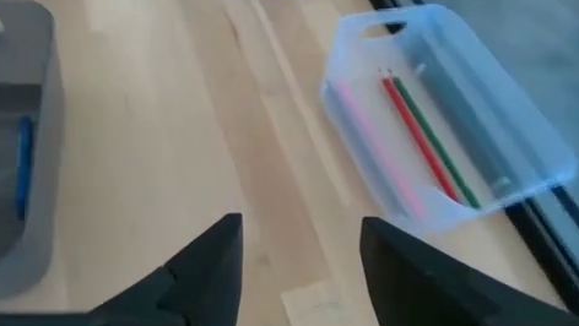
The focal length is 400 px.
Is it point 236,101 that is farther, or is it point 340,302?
point 236,101

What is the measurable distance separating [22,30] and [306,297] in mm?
288

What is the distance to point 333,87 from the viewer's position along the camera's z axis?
0.377m

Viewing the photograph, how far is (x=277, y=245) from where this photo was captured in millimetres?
311

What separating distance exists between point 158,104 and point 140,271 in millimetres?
149

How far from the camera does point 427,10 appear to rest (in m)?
0.387

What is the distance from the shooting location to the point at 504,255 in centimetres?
36.4

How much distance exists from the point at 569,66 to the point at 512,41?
12.73 inches

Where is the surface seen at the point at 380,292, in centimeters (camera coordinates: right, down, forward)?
(2.1, 3.0, 9.2)

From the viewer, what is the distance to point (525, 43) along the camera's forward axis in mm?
2157

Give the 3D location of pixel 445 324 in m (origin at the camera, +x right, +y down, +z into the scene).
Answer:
(0.025, 0.026, 0.067)

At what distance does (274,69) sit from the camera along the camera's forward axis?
40.7 cm

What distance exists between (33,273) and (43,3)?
0.274 metres

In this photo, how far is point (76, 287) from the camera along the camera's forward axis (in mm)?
255

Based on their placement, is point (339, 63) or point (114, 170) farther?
point (339, 63)

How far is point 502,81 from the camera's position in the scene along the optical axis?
0.368 m

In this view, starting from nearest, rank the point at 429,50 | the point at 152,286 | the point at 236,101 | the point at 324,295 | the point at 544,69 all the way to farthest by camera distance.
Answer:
the point at 152,286 → the point at 324,295 → the point at 236,101 → the point at 429,50 → the point at 544,69

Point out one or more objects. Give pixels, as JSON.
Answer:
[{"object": "clear bin", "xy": [450, 110]}]
